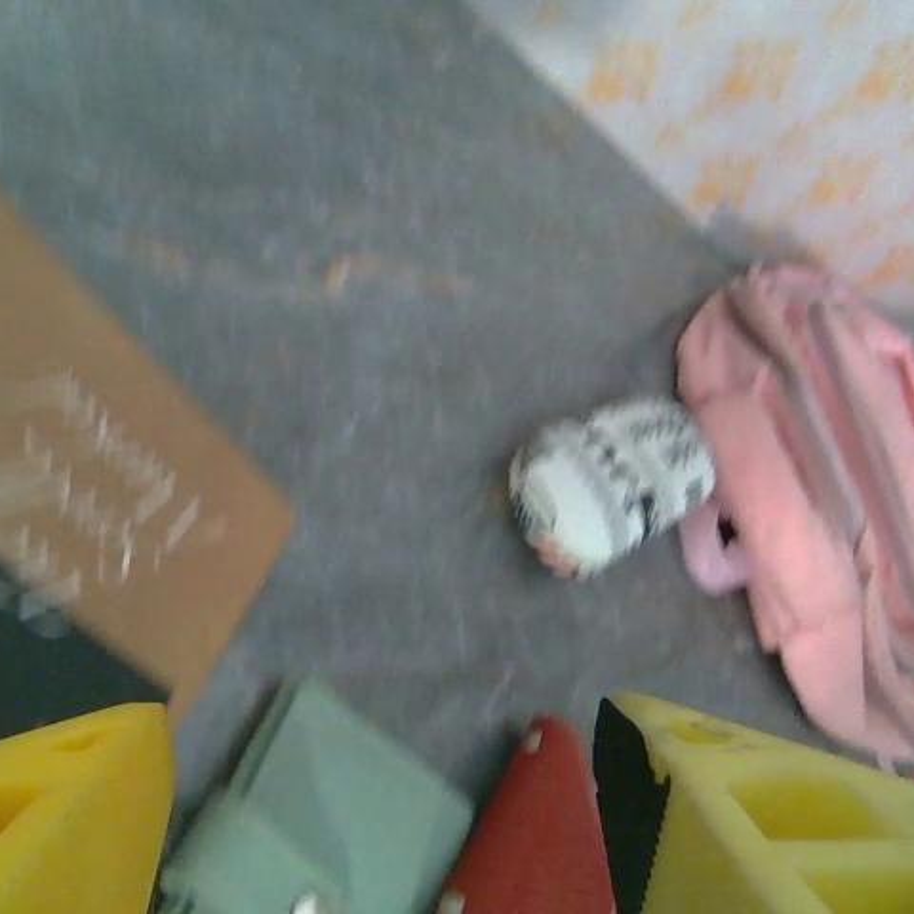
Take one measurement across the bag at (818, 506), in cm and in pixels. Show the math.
Actual span ≈ 34.3 cm
Opposite edges: (745, 276), (901, 764)
Span in the image = sqrt((901 - 745)^2 + (764 - 276)^2) = 512 px
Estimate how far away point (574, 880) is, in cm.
23.4
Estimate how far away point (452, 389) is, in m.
0.319
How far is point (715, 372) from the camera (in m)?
0.463
